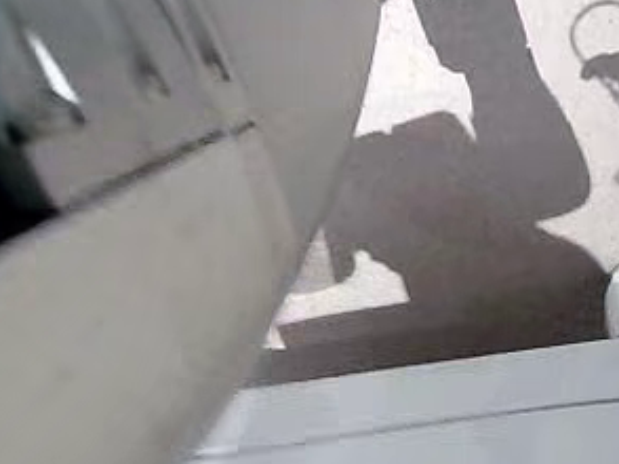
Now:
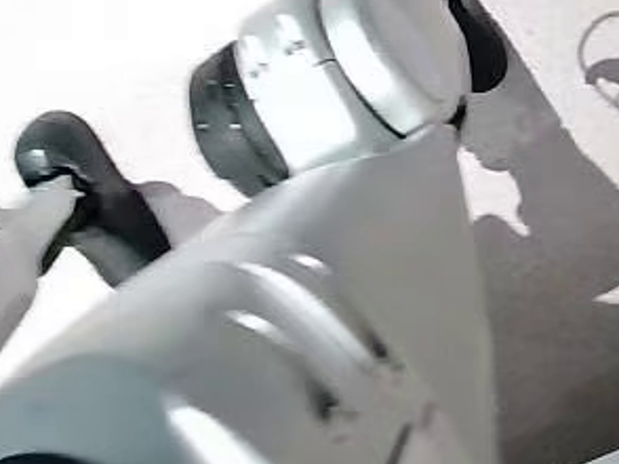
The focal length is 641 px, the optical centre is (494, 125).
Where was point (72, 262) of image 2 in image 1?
hidden
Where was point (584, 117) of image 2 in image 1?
[551, 42]
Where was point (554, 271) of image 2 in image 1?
[489, 183]
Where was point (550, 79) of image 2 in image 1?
out of view
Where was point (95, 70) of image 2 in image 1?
out of view
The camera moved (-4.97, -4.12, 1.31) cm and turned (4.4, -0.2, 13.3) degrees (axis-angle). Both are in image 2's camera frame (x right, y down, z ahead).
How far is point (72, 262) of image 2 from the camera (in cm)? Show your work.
Match in image 1: hidden, so can't triangulate
Estimated depth ≈ 67.9 cm
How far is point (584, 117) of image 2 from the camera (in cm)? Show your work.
Match in image 1: (551, 42)
Lens distortion: small
Corrected for the turn = (551, 42) rotated by (-4.4, 0.2, -13.3) degrees = (538, 80)
Shift in x = 538 - 584 = -46 px
Pixels from centre = 538 - 494 = 44 px
Depth = (focal length · move right - pixels from centre · move ahead) / shift = (641 · (-4.97) - 44 · 1.31) / (-46) = (-3185.77 - 57.64) / (-46) = -3243.41 / (-46) = 70.5 cm
